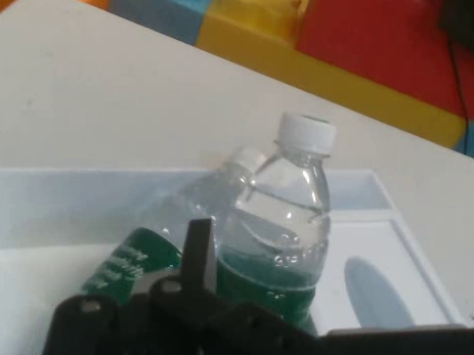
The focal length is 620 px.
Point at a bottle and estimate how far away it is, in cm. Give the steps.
Pixel: (272, 248)
Edge pixels: (238, 202), (329, 228)
Size in the image = sqrt((329 - 238)^2 + (228 - 202)^2) = 95 px
Real size: about 5.3 cm
Distance from the camera = focal length * real size / size in the image = 620 * 5.3 / 95 = 34.6 cm
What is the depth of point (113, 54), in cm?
63.1
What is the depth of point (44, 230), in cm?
41.9
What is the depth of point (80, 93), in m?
0.569
